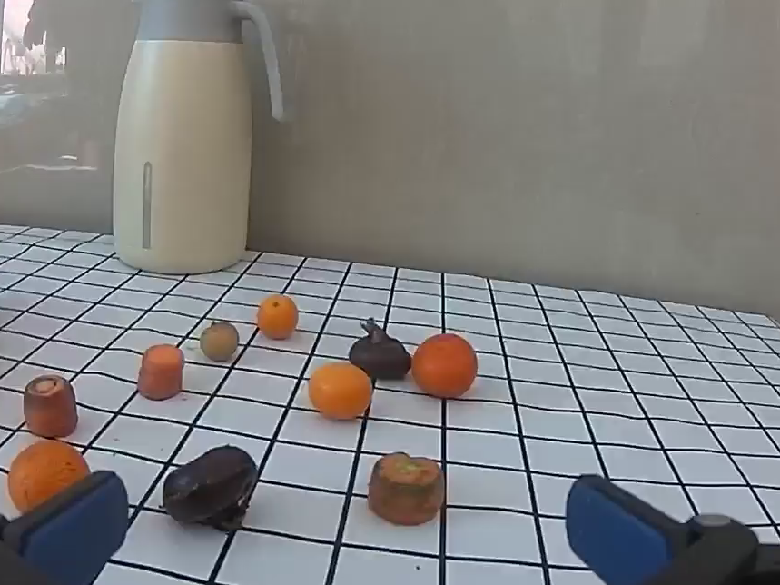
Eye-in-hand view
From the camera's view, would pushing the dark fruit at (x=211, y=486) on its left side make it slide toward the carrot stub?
Yes
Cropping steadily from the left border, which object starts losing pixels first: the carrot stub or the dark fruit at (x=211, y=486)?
The dark fruit
